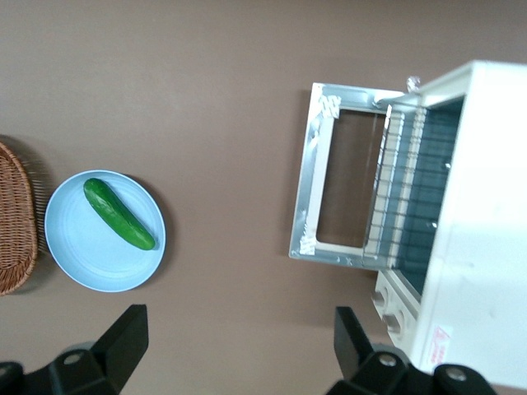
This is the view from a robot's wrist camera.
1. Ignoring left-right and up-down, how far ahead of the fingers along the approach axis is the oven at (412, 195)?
approximately 34.7 cm
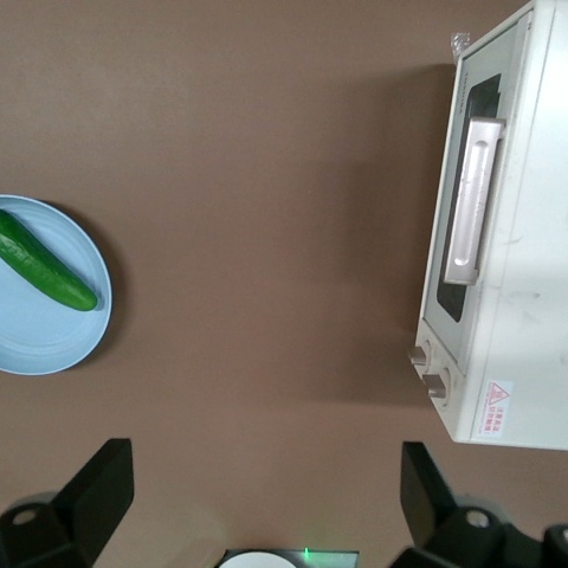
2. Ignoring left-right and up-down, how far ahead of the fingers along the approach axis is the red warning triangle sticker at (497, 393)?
approximately 22.8 cm
